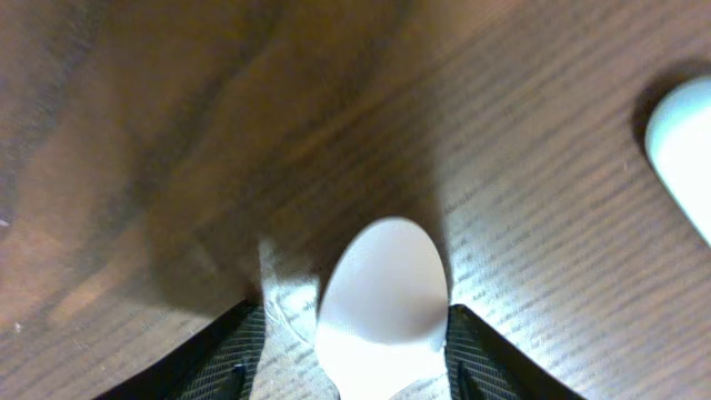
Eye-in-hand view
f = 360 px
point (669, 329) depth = 0.107 meters.
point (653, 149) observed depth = 0.082 meters.
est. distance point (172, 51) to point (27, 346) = 0.091 meters.
